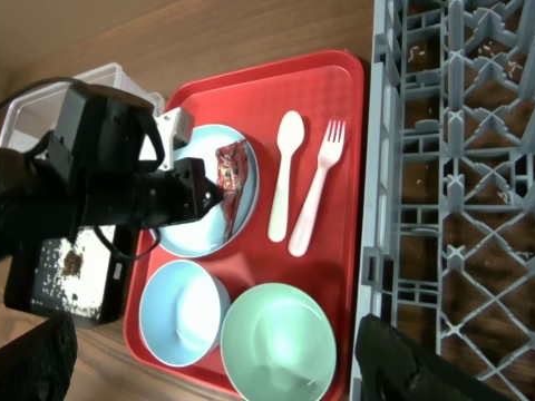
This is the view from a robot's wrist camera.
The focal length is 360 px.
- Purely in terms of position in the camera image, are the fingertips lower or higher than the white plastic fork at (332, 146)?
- In the camera image, the fingertips appear lower than the white plastic fork at (332, 146).
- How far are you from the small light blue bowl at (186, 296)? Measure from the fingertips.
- approx 0.385 meters
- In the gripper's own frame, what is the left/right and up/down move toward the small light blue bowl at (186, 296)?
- It's 0.040 meters left and 0.237 meters down.
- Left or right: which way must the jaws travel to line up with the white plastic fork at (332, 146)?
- right
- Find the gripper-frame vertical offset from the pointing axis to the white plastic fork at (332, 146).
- It's 0.043 meters down in the gripper's frame.
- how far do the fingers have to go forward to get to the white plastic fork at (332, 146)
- 0.324 meters or so.
